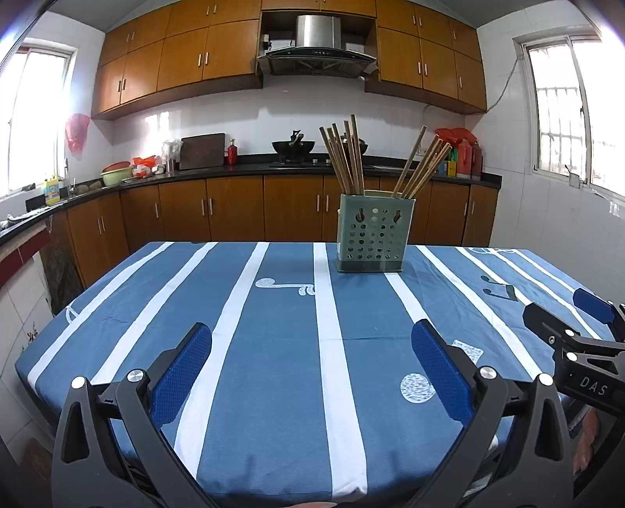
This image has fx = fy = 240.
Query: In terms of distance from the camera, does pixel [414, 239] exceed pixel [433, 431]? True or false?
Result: true
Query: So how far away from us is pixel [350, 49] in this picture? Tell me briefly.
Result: That's 1.57m.
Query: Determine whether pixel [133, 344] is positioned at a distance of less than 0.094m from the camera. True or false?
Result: false
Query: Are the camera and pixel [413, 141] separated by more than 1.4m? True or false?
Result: true
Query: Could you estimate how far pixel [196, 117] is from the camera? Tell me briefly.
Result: That's 1.70m.
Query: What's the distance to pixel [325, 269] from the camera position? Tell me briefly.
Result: Estimated at 0.45m.
